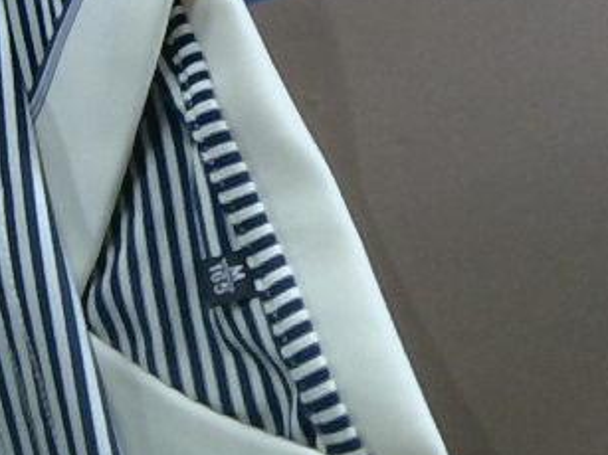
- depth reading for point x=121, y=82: 10.1 inches
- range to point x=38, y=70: 10.5 inches
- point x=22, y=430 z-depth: 10.1 inches
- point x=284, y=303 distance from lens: 9.6 inches
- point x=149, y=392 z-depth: 9.8 inches
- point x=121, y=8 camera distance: 10.1 inches
